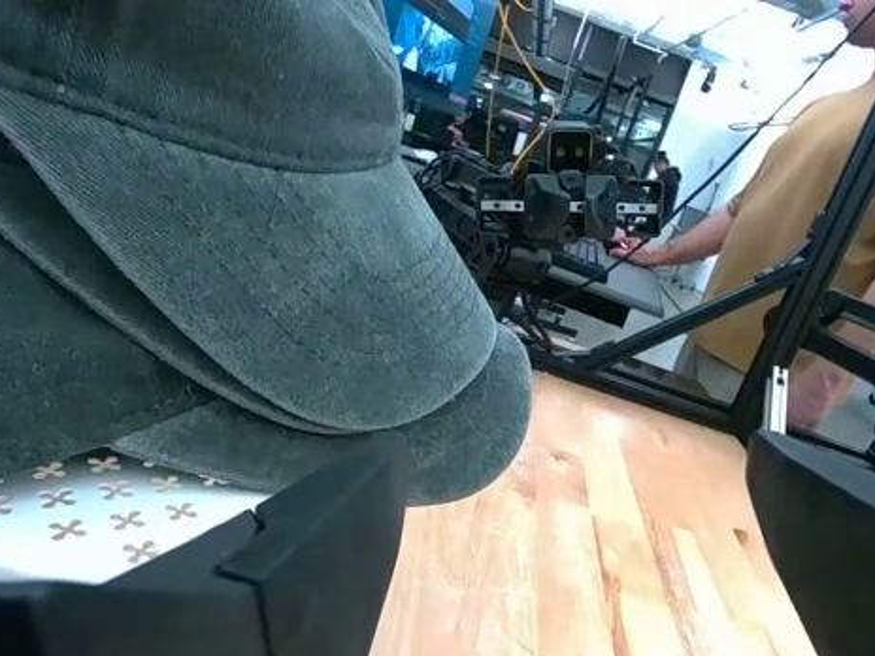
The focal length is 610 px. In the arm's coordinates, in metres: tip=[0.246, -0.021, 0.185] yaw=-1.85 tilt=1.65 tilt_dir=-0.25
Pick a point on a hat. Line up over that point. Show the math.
Hat: at (185, 176)
Spot straight below the gripper: below the image
Error right in the image ≈ -0.098 m
Error up in the image ≈ 0.045 m
Image right, in the arm's axes = (cos(yaw), sin(yaw)) = (cos(-1.85), sin(-1.85)) = (-0.276, -0.961)
Image up, in the arm's axes = (-sin(yaw), cos(yaw)) = (0.961, -0.276)
Move = error right × image right + error up × image up = -0.098 × (-0.276, -0.961) + 0.045 × (0.961, -0.276) = (0.070, 0.082) m
New position = tip + move = (0.246, -0.021) + (0.070, 0.082) = (0.316, 0.061) m
Distance to move = √(0.070² + 0.082²) = 0.108 m
Lined up to begin with (within 0.02 m)? 0.108 ≥ 0.02, so no
